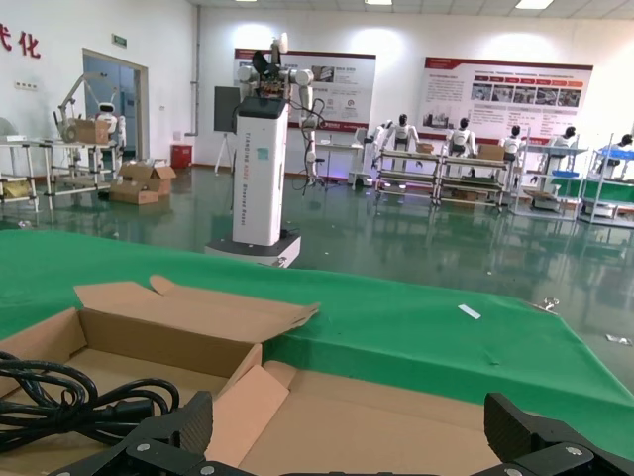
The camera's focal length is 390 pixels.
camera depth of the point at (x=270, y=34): 642 cm
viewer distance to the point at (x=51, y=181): 443 cm
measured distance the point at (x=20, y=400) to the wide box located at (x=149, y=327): 14 cm
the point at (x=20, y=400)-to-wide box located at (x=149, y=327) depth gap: 8 cm
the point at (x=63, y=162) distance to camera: 483 cm
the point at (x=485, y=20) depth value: 585 cm
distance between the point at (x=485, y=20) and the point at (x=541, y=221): 318 cm
